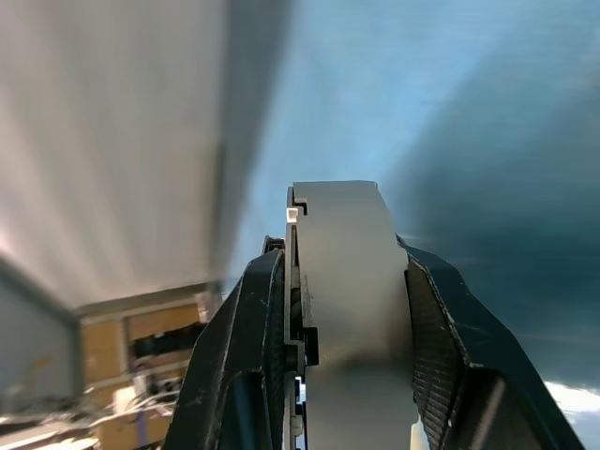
> Is the gap between the camera and the surface at (272, 156) smaller than 21in?
yes
> So how far away from us is the surface at (440, 157) in this picture (inches)? Answer in a sentence.
Measured from the camera, the surface at (440, 157) is 5.2in away.
> The surface at (365, 402) — depth (inches)? Answer in a sentence.
The distance between the lens and the surface at (365, 402) is 2.9in.
> In this picture, how far from the camera is the surface at (310, 64) (inches)? Answer in a sentence.
The surface at (310, 64) lies at roughly 9.3in from the camera.
> Is the surface at (103, 226) further away from the camera than the surface at (233, 322)?
yes
> Can you tell how far the surface at (521, 83) is from the camera (inches)? Answer in a sentence.
The surface at (521, 83) appears at a camera distance of 3.9in.
